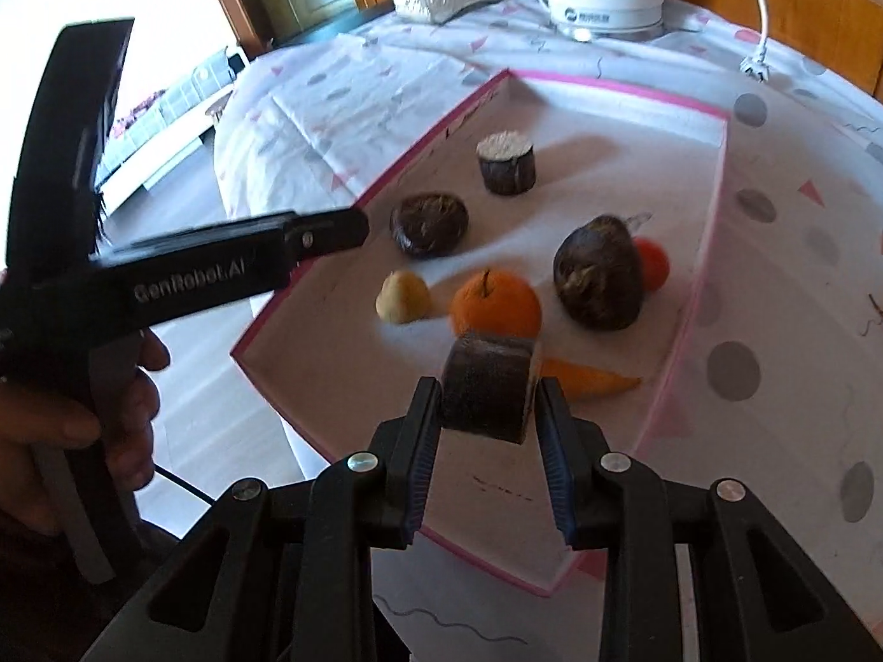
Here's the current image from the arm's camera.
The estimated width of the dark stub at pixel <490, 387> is 3 cm.
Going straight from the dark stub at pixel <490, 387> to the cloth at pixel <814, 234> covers 23 cm.
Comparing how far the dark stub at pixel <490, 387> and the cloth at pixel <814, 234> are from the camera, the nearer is the dark stub.
